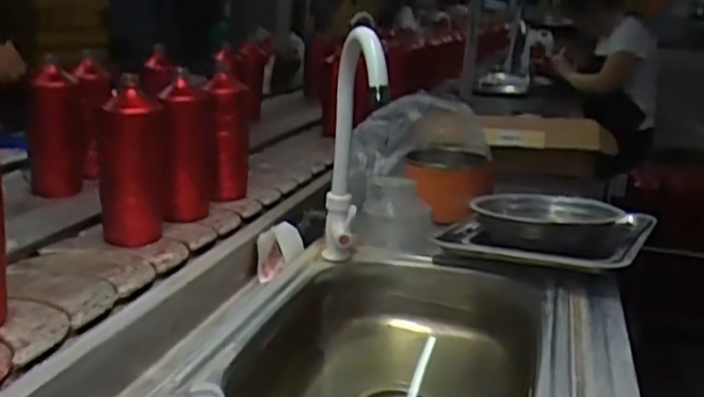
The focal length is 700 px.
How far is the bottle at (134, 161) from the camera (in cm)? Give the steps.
Endpoints: (131, 73), (130, 248)
Actual size ≈ 22.4 cm
Size in pixels = sqrt((131 - 130)^2 + (248 - 73)^2) = 175 px
Distance from the camera = focal length * actual size / size in pixels = 700 * 22.4 / 175 = 89.6 cm
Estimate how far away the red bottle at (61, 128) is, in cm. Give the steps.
Endpoints: (56, 62), (56, 198)
Actual size ≈ 21.0 cm
Size in pixels = 198 - 62 = 136 px
Distance from the camera = focal length * actual size / size in pixels = 700 * 21.0 / 136 = 108.1 cm
